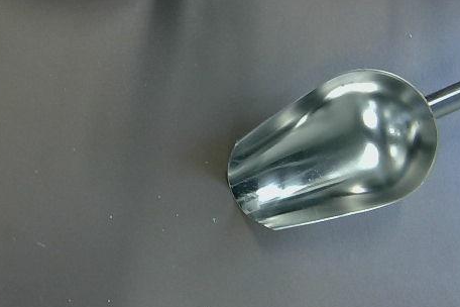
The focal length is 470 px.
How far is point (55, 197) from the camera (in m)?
0.338
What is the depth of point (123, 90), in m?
0.359
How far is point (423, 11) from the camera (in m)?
0.398
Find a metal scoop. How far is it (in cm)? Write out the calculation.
Pixel: (350, 147)
Opposite edges: (361, 70), (392, 202)
Apparent size = √((392 - 361)² + (202 - 70)²) = 136 px
True size ≈ 9.6 cm
Distance from the camera = focal length × true size / apparent size = 470 × 9.6 / 136 = 33.2 cm
